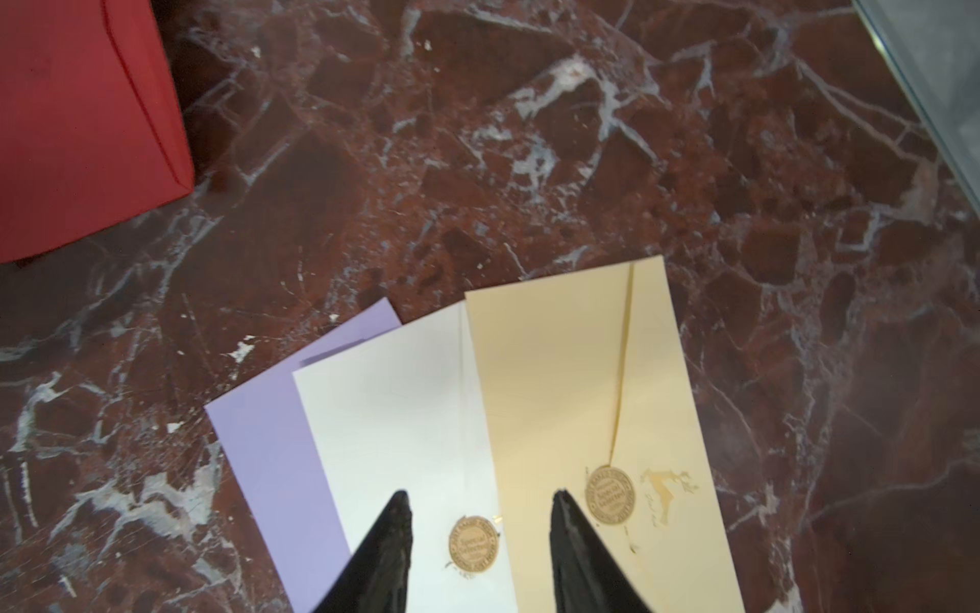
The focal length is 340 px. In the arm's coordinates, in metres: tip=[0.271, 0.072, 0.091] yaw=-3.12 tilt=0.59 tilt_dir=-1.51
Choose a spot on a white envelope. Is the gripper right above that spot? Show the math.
White envelope: at (393, 424)
Going straight down, the gripper lands at: (485, 435)
Gap right in the picture: about -0.048 m
Gap up in the picture: about 0.005 m
Picture right, in the arm's axes = (cos(yaw), sin(yaw)) = (cos(-3.12), sin(-3.12)) = (-1.000, -0.022)
Picture up, in the arm's axes = (-sin(yaw), cos(yaw)) = (0.022, -1.000)
Move = gap right * picture right + gap up * picture up = -0.048 * (-1.000, -0.022) + 0.005 * (0.022, -1.000) = (0.048, -0.004) m
Goal = tip + move = (0.271, 0.072) + (0.048, -0.004) = (0.319, 0.068) m
Length of the move = sqrt(0.048^2 + (-0.004)^2) = 0.048 m
Lined up (within 0.02 m)? 0.048 >= 0.02, so no
